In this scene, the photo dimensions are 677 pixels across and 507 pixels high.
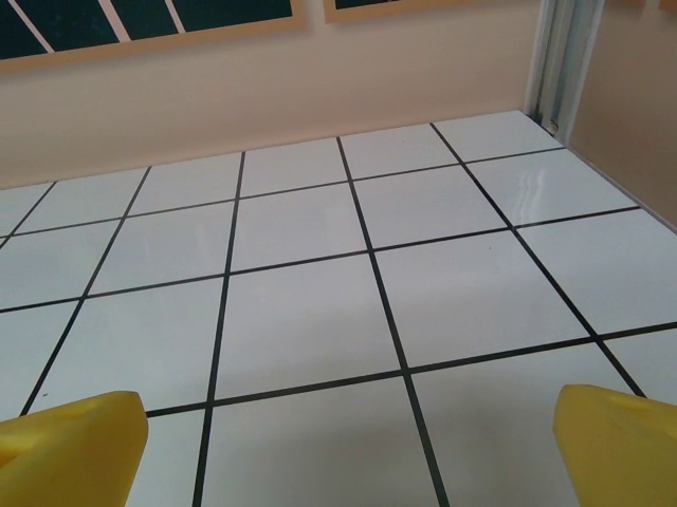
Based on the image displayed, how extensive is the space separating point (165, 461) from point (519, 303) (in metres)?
0.201

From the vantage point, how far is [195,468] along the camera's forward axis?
0.185m

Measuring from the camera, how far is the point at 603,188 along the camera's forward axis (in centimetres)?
31.7

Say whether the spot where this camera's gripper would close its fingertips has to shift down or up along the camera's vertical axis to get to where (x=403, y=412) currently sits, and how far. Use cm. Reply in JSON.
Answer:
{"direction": "down", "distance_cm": 3.8}

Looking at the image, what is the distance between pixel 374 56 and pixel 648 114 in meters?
0.251

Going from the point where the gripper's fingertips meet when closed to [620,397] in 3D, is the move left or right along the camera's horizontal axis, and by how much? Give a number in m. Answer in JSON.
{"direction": "right", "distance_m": 0.053}

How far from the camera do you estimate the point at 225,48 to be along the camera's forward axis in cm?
41.3

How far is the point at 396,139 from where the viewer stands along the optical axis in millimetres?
423

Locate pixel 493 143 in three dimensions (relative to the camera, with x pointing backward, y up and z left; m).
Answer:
(-0.395, 0.109, -0.148)

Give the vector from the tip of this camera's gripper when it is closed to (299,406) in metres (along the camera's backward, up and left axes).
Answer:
(-0.111, -0.038, 0.021)

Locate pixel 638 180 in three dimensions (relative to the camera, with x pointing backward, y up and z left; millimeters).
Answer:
(-342, 65, -248)

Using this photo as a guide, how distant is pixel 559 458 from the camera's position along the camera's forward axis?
6.76 inches

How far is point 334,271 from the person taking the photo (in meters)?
0.278

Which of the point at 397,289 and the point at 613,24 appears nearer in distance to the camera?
the point at 397,289

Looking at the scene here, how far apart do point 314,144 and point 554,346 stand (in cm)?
30.9

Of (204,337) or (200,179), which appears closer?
(204,337)

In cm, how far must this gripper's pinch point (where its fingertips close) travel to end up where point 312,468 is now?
10.5

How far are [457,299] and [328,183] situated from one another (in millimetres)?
173

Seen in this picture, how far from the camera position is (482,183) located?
1.126 feet

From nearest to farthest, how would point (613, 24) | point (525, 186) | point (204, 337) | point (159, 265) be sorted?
point (204, 337)
point (159, 265)
point (525, 186)
point (613, 24)

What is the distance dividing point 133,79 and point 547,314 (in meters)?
0.429

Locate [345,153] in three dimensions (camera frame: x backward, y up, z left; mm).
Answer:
(-412, 103, -7)

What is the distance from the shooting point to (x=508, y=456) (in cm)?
17.5

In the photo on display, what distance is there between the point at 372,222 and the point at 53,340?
226 millimetres

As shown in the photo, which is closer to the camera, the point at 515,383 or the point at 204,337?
the point at 515,383

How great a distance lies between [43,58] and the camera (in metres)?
0.400

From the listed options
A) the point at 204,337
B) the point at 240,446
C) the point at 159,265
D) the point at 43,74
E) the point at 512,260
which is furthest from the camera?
the point at 43,74
